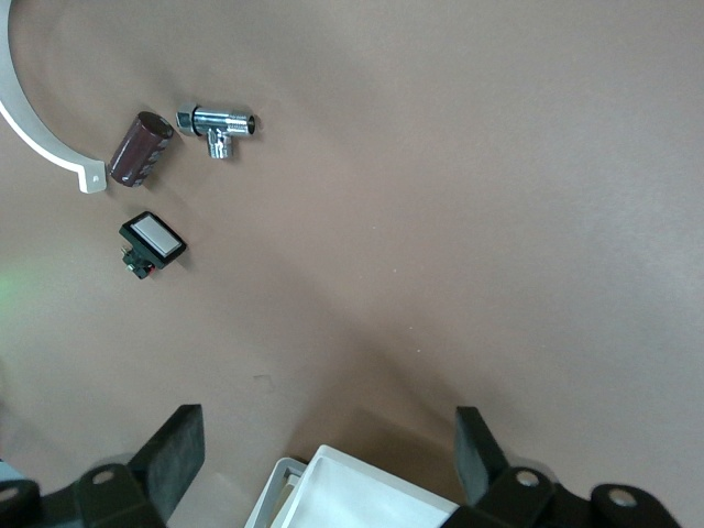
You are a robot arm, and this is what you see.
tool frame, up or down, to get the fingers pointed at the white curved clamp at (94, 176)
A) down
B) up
B
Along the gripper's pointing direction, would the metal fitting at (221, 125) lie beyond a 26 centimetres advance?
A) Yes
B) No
B
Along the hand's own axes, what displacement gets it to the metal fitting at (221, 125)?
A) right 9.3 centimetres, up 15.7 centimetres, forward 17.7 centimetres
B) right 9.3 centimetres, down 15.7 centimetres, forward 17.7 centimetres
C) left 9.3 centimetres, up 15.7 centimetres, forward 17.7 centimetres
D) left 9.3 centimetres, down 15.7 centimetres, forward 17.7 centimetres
C
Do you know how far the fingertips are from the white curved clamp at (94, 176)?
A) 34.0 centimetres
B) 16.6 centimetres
A
